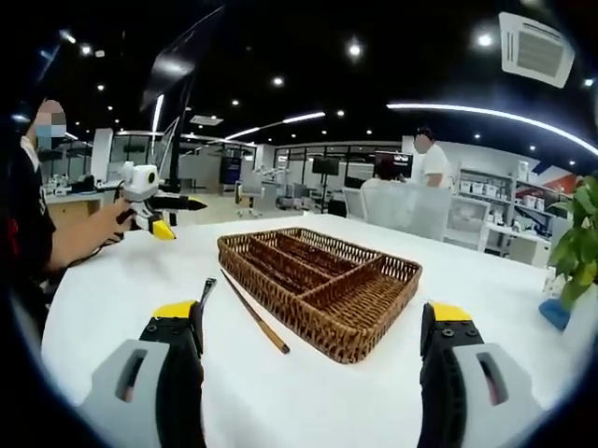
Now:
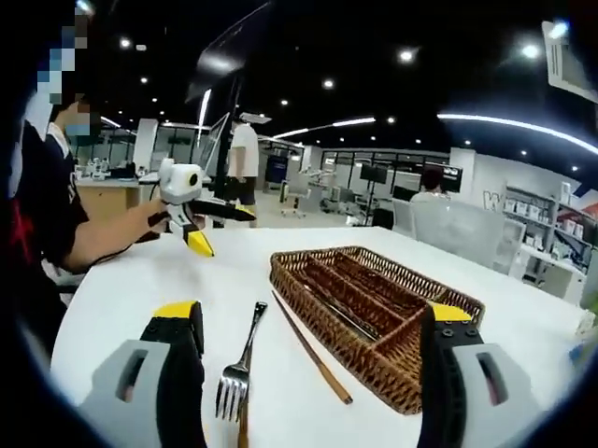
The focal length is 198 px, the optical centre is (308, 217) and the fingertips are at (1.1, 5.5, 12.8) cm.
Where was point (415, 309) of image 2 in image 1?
[346, 272]
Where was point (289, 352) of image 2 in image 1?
[234, 314]
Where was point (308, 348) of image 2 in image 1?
[250, 309]
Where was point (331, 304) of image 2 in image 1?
[272, 275]
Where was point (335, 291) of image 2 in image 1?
[275, 264]
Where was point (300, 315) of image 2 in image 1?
[244, 284]
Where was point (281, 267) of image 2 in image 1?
[228, 248]
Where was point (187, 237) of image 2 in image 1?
[152, 226]
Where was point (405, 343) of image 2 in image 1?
[340, 302]
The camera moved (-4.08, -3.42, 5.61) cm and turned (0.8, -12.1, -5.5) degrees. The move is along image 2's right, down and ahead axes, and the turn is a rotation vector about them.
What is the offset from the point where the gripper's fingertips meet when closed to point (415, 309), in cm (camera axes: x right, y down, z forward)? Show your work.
Same point in image 1: (346, 272)
Lens distortion: too large to triangulate
Depth ~ 26.8 cm
Right of the camera ~ 17.7 cm
Down from the camera ~ 15.4 cm
From the fingertips = (right, down, depth) - fingertips = (17.7, 15.4, 26.8) - (1.1, 5.5, 12.8) = (16.6, 9.9, 14.0) cm
Between the fingers? no
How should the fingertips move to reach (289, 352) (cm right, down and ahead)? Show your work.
Same point in image 1: (234, 314)
Lens distortion: too large to triangulate
Depth ~ 20.2 cm
Right of the camera ~ -2.4 cm
Down from the camera ~ 16.8 cm
From the fingertips = (right, down, depth) - fingertips = (-2.4, 16.8, 20.2) - (1.1, 5.5, 12.8) = (-3.5, 11.3, 7.4) cm
Between the fingers? no
